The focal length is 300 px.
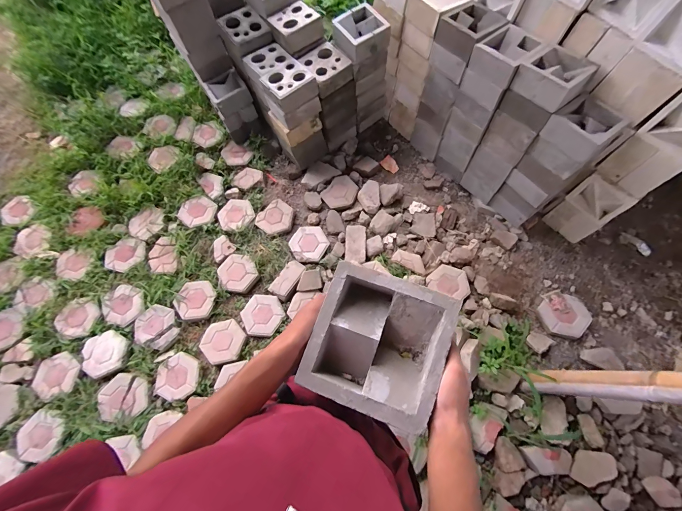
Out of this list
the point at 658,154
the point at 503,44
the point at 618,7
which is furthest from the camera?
the point at 503,44

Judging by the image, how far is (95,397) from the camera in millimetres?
1364

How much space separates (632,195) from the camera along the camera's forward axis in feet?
4.121

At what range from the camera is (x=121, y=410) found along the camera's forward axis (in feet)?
4.416

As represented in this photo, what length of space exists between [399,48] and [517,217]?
1057 mm

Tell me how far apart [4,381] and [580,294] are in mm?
2759

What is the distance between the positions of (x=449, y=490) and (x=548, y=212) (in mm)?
1678

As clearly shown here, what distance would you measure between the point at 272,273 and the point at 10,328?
1.231 m

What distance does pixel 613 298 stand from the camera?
4.957ft

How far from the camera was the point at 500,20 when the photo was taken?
4.083ft

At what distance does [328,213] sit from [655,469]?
6.139 ft

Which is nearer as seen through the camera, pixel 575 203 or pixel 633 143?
pixel 633 143

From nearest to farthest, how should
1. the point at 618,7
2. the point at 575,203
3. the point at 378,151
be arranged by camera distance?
the point at 618,7 → the point at 575,203 → the point at 378,151

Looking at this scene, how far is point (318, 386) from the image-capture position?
44.0 centimetres

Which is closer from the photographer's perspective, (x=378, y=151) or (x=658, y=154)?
(x=658, y=154)

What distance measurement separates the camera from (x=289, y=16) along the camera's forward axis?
1456mm

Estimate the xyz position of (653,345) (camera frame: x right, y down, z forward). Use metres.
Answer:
(1.495, 0.430, 1.434)

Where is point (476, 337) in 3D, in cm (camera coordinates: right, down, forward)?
(65.0, 39.4, 144.2)

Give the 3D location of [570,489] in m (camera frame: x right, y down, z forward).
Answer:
(0.969, 0.990, 1.268)

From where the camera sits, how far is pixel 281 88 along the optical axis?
4.584 feet

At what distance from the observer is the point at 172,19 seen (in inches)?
56.71

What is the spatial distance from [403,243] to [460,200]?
449 millimetres

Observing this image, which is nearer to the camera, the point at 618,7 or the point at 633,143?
the point at 618,7
